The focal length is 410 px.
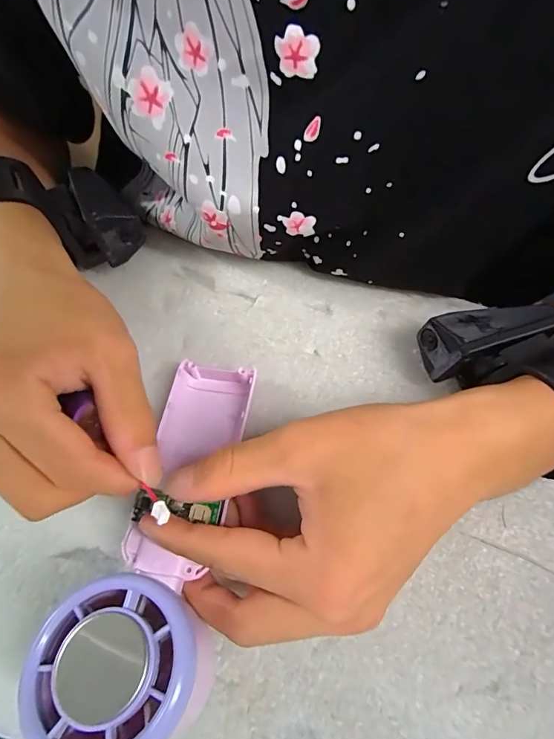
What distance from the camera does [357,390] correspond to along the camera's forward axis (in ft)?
0.75

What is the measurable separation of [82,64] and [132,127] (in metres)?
0.03

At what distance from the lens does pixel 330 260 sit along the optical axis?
23.8 centimetres

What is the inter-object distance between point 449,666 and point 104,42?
0.978 feet

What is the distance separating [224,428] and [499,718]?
0.567 feet

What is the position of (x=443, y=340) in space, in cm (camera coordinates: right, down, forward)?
(8.2, -1.4, 20.4)

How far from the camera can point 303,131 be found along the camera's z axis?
17.4 cm

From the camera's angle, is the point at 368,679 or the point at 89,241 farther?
the point at 89,241

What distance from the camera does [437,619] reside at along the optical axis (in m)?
0.18

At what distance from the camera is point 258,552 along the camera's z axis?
139 millimetres

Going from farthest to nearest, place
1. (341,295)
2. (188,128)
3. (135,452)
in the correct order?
(341,295), (188,128), (135,452)

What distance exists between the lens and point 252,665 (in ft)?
0.58

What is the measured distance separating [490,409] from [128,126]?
0.20 metres

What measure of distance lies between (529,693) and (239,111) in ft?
0.90

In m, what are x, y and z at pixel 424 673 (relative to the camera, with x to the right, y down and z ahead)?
(0.063, 0.131, 0.173)

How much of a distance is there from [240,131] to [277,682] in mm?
241

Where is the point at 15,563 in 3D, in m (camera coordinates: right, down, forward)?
(-0.126, 0.093, 0.193)

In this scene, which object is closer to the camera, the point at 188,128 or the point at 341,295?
the point at 188,128

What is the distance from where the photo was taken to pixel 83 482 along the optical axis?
0.492 feet

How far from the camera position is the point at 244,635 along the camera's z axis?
0.15 metres

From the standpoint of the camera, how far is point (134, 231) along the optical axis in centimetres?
24.2

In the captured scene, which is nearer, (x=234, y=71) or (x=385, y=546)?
(x=385, y=546)

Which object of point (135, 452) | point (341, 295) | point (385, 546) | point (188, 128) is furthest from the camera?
point (341, 295)
